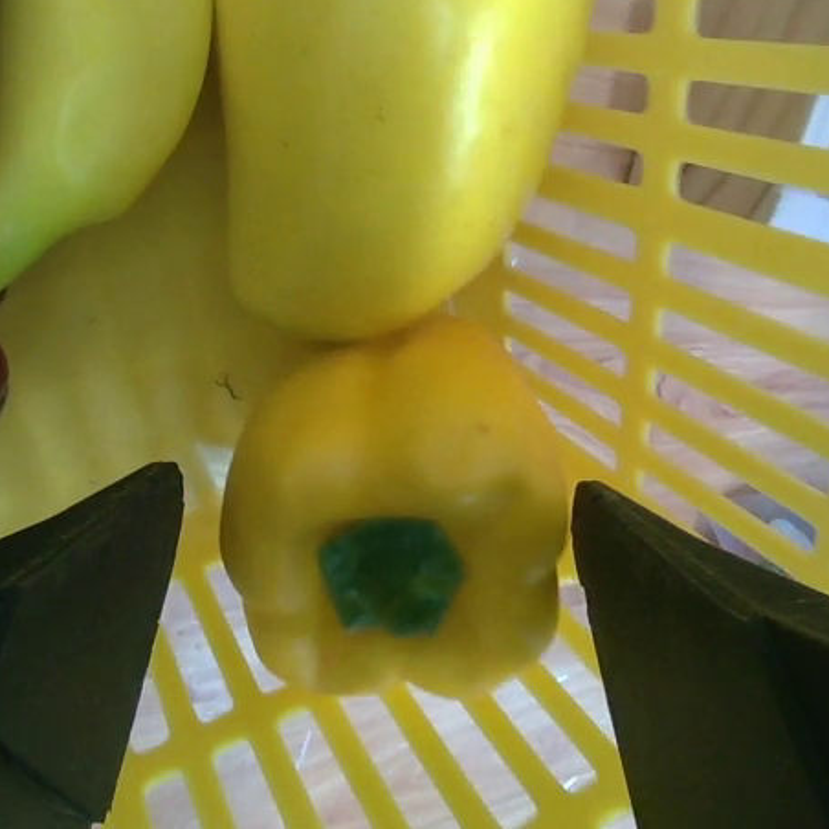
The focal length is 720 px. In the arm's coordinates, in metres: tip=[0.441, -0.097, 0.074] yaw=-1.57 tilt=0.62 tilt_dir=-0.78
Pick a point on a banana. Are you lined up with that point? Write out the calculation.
Banana: pixel (98, 30)
Where the gripper would land if it went straight down: (372, 484)
Error right in the picture ≈ -0.042 m
Error up in the picture ≈ 0.084 m
Picture right, in the arm's axes = (cos(yaw), sin(yaw)) = (cos(-1.57), sin(-1.57)) = (0.001, -1.000)
Picture up, in the arm's axes = (-sin(yaw), cos(yaw)) = (1.000, 0.001)
Move = error right × picture right + error up × picture up = -0.042 × (0.001, -1.000) + 0.084 × (1.000, 0.001) = (0.084, 0.042) m
Goal = tip + move = (0.441, -0.097) + (0.084, 0.042) = (0.525, -0.055) m
Distance to move = √(0.084² + 0.042²) = 0.094 m
Lined up (within 0.02 m)? 0.094 ≥ 0.02, so no
